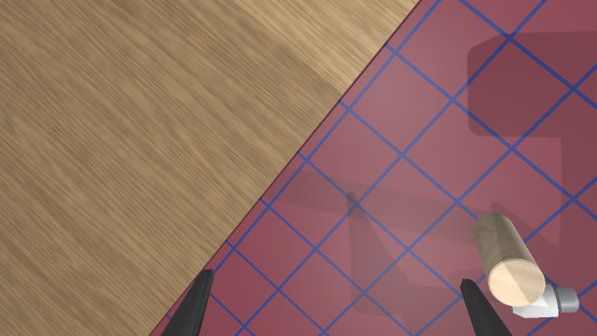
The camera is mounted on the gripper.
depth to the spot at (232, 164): 110.7 cm.
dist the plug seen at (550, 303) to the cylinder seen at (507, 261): 9.5 cm.
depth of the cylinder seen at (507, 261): 23.2 cm.
